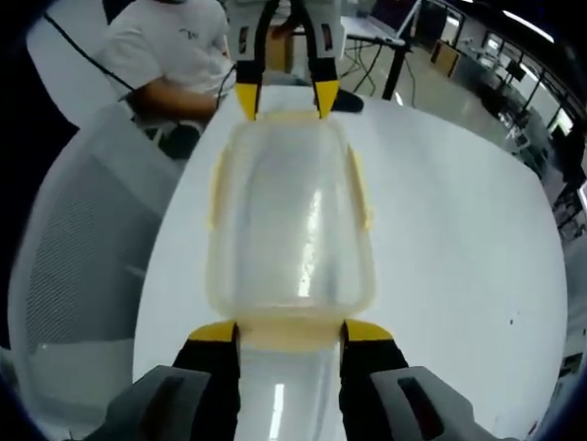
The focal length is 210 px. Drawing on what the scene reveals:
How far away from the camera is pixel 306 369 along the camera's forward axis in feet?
0.585

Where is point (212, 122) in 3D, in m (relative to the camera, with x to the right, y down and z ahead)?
(-0.153, -0.185, 0.343)

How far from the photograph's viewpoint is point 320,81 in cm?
15.3

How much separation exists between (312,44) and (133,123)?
0.253 meters

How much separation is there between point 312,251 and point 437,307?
0.630ft

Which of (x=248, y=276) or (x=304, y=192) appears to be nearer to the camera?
(x=248, y=276)

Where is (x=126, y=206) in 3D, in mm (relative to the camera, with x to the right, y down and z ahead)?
(-220, -19, 210)

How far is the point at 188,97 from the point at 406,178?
0.547m

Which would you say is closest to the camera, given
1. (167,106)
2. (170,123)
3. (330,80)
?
(330,80)

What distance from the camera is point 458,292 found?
212mm

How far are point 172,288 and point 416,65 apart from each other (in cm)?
431.6

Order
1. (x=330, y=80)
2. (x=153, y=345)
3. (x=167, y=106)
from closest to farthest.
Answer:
(x=330, y=80), (x=153, y=345), (x=167, y=106)

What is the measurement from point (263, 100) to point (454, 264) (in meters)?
0.454

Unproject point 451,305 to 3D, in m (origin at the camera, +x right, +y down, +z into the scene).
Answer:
(0.215, 0.114, 0.205)

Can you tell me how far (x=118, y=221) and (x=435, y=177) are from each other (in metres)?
0.494

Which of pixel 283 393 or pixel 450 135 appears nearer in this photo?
pixel 283 393

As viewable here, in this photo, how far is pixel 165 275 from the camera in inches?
8.54

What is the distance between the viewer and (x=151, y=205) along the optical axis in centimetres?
25.0

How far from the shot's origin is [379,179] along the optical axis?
0.951 feet

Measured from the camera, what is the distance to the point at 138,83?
32.4 centimetres

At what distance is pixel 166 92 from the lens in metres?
0.413

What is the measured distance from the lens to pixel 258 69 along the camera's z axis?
148 millimetres

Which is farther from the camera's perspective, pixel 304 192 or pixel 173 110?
pixel 173 110
